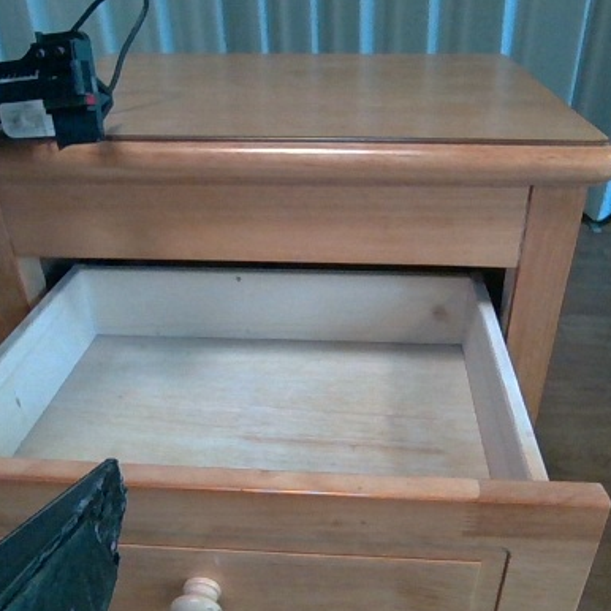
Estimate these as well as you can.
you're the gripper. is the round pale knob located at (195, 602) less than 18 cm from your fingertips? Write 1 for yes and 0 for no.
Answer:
0
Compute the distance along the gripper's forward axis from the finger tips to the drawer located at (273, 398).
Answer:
The drawer located at (273, 398): 32.5 cm.
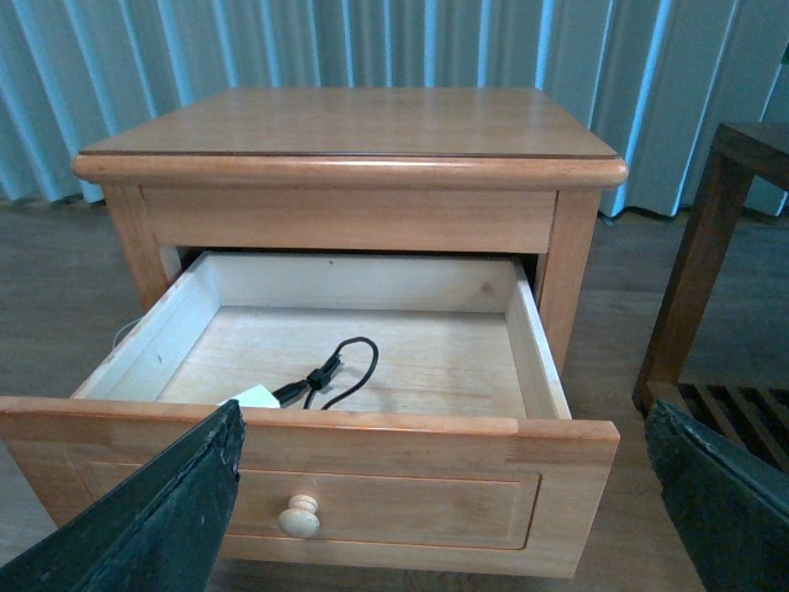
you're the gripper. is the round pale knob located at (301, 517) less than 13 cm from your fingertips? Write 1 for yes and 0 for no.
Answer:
0
